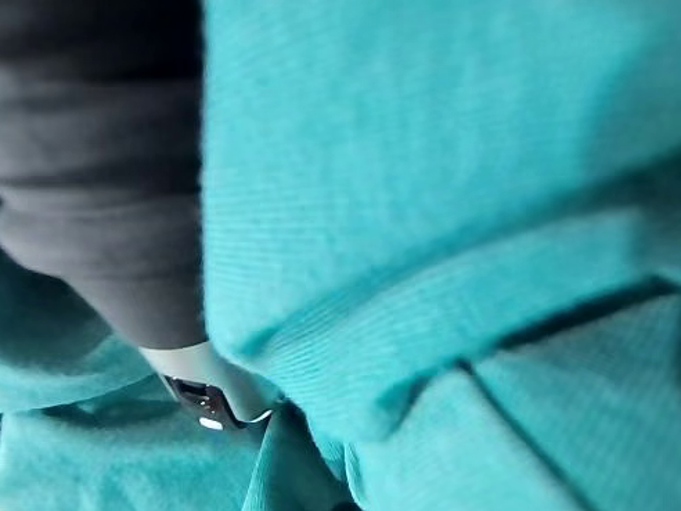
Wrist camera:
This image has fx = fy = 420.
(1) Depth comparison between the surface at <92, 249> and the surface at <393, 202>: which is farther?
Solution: The surface at <92, 249>
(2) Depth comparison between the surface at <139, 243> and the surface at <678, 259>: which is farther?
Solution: The surface at <139, 243>
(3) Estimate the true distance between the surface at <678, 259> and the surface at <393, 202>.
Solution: 0.03m
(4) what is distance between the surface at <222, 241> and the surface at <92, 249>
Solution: 0.03m
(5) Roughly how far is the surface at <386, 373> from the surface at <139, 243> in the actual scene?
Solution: 0.05m
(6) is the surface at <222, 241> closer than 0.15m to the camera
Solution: Yes
